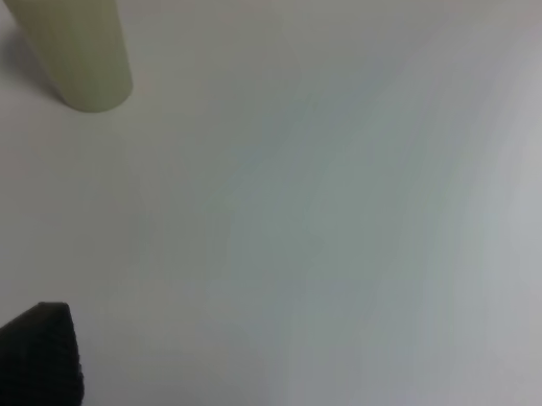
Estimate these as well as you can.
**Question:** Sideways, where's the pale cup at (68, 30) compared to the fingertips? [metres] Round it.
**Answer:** 0.15 m left

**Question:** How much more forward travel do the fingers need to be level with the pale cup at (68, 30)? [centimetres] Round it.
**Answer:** 31 cm

